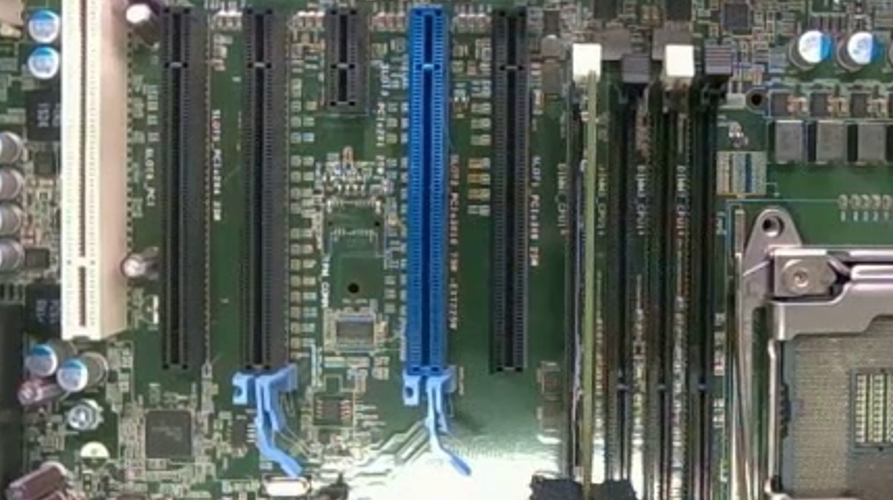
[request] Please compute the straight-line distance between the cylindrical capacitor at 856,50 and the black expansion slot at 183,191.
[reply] about 17.1 centimetres
